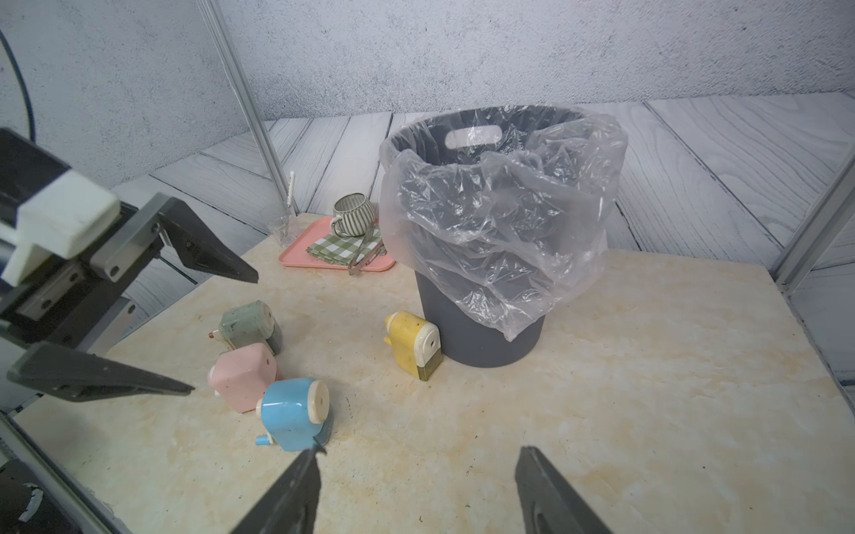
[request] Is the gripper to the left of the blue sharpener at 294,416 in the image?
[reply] no
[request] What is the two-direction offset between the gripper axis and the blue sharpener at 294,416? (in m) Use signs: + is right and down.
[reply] (-0.149, 0.191)
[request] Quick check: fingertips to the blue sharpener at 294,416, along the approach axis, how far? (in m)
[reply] 0.180
